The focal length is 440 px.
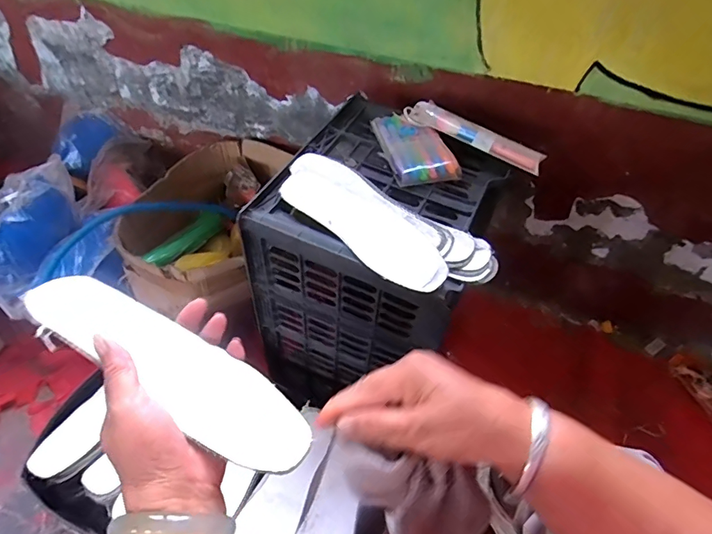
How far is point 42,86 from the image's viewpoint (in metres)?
1.089

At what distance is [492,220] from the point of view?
945 mm

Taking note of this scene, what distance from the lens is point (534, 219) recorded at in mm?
907

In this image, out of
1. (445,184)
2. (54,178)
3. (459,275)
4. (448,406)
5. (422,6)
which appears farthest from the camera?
(54,178)

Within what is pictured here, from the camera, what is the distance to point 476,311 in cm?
103.3

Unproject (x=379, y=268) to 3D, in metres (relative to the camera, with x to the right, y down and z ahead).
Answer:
(0.025, 0.002, 0.479)

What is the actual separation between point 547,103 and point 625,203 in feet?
0.824

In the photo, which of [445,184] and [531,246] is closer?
[445,184]

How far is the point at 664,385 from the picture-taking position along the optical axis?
0.944 metres

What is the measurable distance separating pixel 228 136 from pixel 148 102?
0.202m

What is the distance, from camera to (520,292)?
3.405ft

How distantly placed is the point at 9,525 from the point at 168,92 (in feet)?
2.804

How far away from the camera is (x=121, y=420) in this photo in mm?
273

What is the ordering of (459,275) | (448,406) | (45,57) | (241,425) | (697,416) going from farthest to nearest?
(45,57) > (697,416) > (459,275) > (241,425) > (448,406)

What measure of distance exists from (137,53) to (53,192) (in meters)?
0.349

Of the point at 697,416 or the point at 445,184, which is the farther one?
the point at 697,416

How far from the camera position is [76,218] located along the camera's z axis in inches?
34.43

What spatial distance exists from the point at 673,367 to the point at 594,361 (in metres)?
0.156

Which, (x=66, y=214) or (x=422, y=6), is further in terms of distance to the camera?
(x=66, y=214)

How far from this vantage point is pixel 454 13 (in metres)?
0.699

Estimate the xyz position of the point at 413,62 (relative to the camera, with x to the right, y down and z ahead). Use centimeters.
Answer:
(10.1, -35.6, 76.6)

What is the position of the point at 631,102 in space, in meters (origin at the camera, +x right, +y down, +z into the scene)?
(0.436, -0.261, 0.699)

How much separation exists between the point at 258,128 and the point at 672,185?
0.802 m
